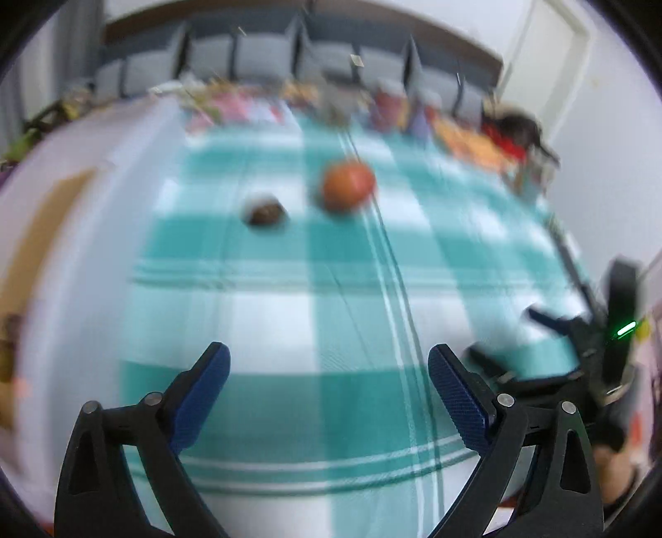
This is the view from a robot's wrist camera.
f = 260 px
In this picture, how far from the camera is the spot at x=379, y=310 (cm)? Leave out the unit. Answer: 23.3
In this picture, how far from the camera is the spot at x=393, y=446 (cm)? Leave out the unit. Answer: 16.0
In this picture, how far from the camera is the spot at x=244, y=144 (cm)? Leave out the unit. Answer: 37.6
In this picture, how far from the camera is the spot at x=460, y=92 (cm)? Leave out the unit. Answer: 100.2
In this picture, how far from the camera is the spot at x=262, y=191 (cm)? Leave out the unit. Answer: 30.5
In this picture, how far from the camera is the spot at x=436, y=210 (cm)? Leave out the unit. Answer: 35.1
